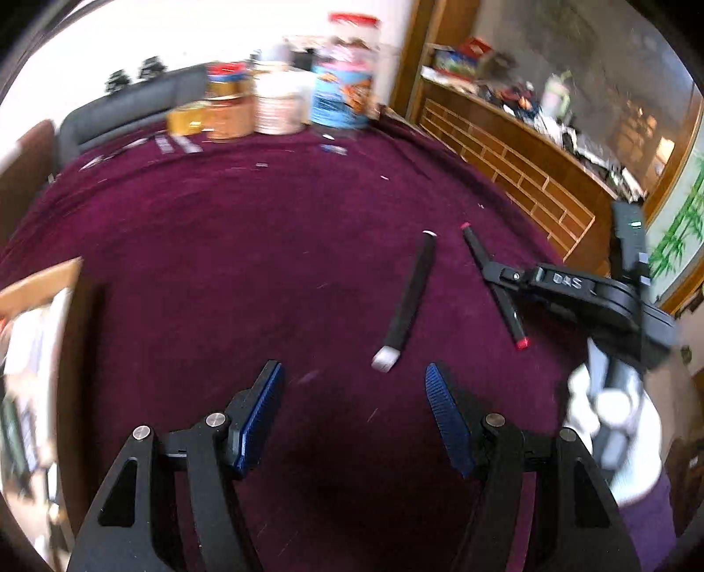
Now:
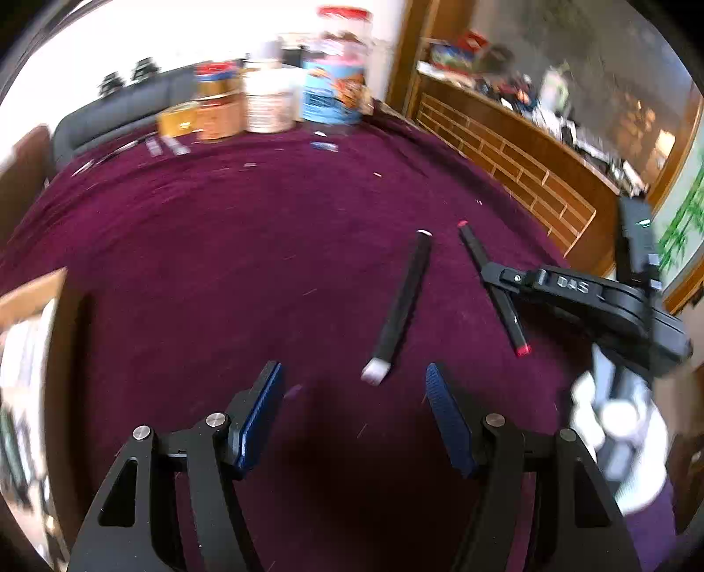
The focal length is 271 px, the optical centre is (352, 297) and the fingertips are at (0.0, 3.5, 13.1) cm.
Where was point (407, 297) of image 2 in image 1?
[413, 293]
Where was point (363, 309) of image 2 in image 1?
[370, 304]
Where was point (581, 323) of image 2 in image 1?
[576, 318]
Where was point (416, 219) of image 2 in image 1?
[421, 220]
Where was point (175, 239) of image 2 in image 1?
[187, 234]
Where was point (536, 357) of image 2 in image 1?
[535, 351]
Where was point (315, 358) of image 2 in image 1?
[325, 350]
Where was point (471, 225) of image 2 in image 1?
[473, 227]
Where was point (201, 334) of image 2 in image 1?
[212, 326]
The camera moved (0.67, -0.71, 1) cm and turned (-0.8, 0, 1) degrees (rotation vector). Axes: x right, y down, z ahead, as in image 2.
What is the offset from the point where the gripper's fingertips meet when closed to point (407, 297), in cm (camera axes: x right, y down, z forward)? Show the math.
Match in image 1: (413, 293)
Lens distortion: small
With the camera's turn undone = (413, 293) rotated by (0.8, 0, -1) degrees = (413, 288)
Shift in y = 288 - 297 = -9 px, too small to triangulate
Estimated depth ≈ 19.8 cm
Right of the camera = (x - centre x) × depth / focal length = (407 - 352) × 19.8 / 271 = 4.0 cm
Down from the camera = (y - centre y) × depth / focal length = (297 - 297) × 19.8 / 271 = 0.0 cm
Offset = (right, down, depth) - fingertips = (4.0, 0.0, 19.8) - (0.0, 3.5, 13.1) = (4.0, -3.5, 6.7) cm
Between the fingers? no
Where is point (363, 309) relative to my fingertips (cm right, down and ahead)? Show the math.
Match in image 1: (370, 304)
Lens distortion: small
With the camera's turn undone = (370, 304) rotated by (0.8, 0, -1) degrees = (370, 300)
Shift in y = 300 - 309 = -9 px, too small to triangulate
Estimated depth ≈ 19.4 cm
Right of the camera = (x - centre x) × depth / focal length = (363 - 352) × 19.4 / 271 = 0.8 cm
Down from the camera = (y - centre y) × depth / focal length = (309 - 297) × 19.4 / 271 = 0.9 cm
Offset = (right, down, depth) - fingertips = (0.8, 0.9, 19.4) - (0.0, 3.5, 13.1) = (0.8, -2.6, 6.3) cm
Between the fingers? no
